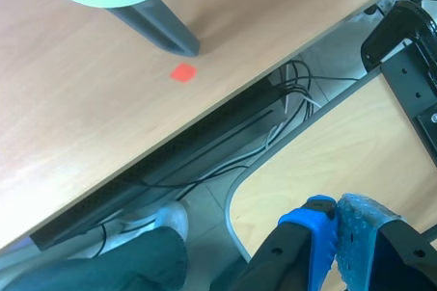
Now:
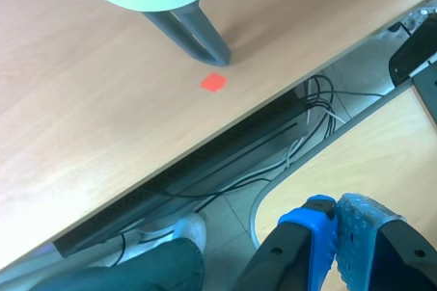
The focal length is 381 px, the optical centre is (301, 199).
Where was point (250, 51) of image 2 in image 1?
[219, 40]
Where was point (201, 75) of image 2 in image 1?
[170, 66]
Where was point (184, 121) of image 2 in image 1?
[156, 113]
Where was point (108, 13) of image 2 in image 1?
[72, 2]
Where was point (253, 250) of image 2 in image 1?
[231, 237]
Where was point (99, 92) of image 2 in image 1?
[67, 84]
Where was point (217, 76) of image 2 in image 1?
[187, 67]
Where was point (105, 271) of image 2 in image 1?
[86, 262]
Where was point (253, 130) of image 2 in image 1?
[228, 119]
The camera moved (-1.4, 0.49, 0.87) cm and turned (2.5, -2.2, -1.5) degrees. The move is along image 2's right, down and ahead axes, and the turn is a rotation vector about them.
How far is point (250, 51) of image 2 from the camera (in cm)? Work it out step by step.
In image 1: (219, 40)
Lens distortion: small
Without the rotation = (219, 40) rotated by (-2.5, 2.2, 1.5) degrees = (239, 58)
Shift in x = 239 - 250 = -11 px
Pixels from centre = 239 - 301 = -62 px
Depth = (focal length * move right - pixels from centre * move ahead) / shift = (381 * (-1.4) - (-62) * 0.87) / (-11) = (-533.4 - (-53.94)) / (-11) = -479.46 / (-11) = 43.6 cm
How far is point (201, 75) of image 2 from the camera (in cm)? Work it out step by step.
In image 1: (170, 66)
Lens distortion: small
Without the rotation = (170, 66) rotated by (-2.5, 2.2, 1.5) degrees = (191, 83)
Shift in x = 191 - 201 = -10 px
Pixels from centre = 191 - 301 = -110 px
Depth = (focal length * move right - pixels from centre * move ahead) / shift = (381 * (-1.4) - (-110) * 0.87) / (-10) = (-533.4 - (-95.7)) / (-10) = -437.7 / (-10) = 43.8 cm
